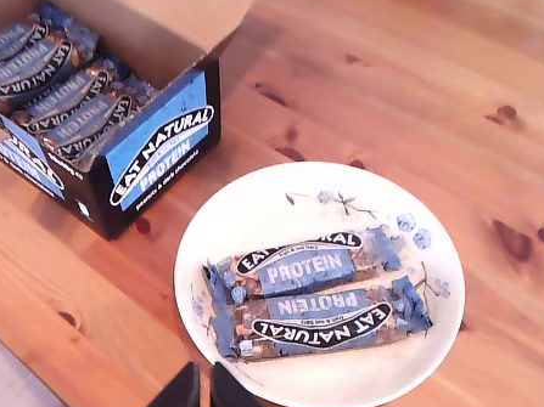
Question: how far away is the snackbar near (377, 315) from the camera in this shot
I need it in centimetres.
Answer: 36.3 cm

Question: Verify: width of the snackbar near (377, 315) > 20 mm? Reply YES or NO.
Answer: YES

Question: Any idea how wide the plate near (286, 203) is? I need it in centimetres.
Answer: 19.4 cm

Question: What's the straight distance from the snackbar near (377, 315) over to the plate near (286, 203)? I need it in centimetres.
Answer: 11.9 cm

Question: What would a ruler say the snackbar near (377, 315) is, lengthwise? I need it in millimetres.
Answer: 139 mm

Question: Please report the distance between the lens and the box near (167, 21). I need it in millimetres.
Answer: 438 mm

